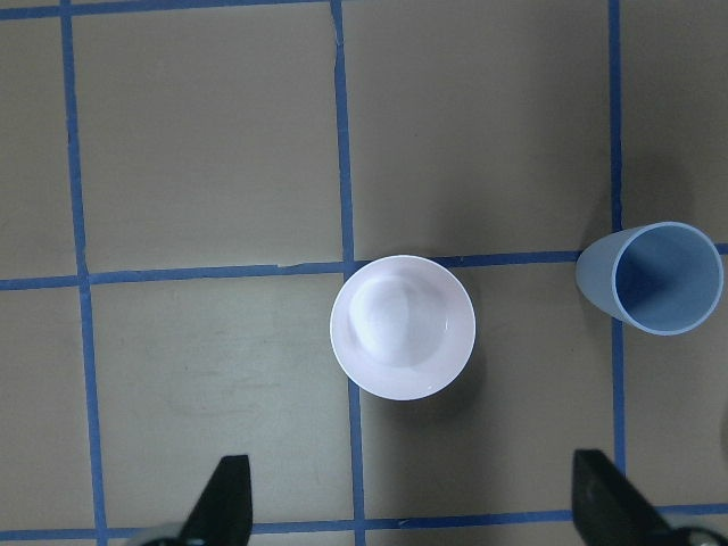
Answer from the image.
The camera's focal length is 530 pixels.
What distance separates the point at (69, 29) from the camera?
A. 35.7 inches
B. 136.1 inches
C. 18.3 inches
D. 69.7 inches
C
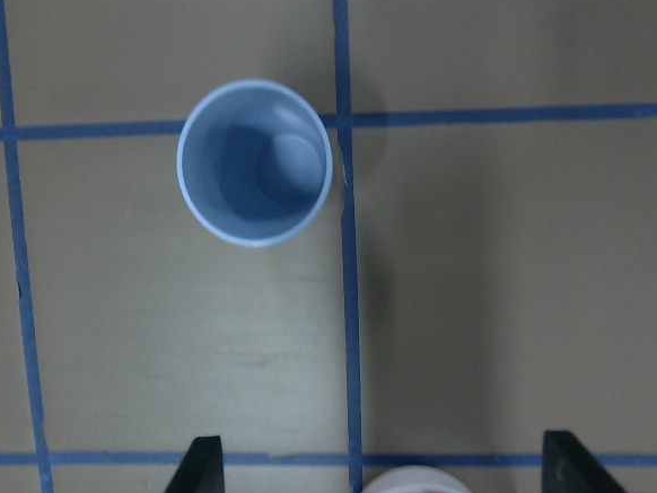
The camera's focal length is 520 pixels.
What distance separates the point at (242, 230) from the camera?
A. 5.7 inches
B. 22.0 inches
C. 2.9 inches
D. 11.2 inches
D
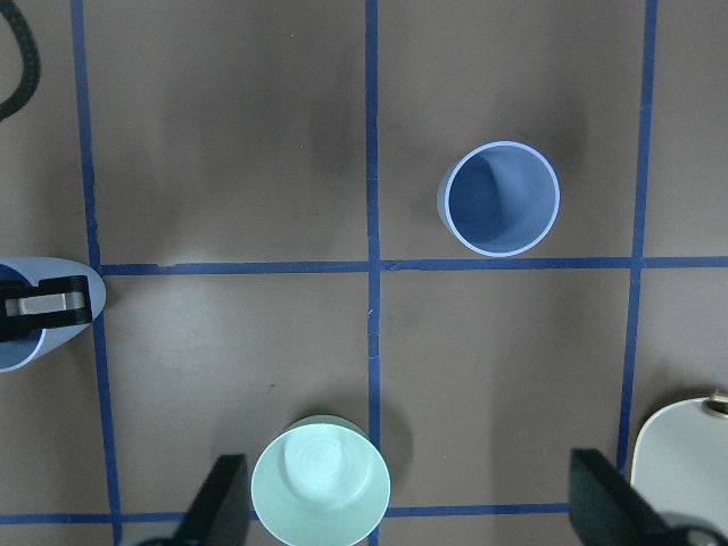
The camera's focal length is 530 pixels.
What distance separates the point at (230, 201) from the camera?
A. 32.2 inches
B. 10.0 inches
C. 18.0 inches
C
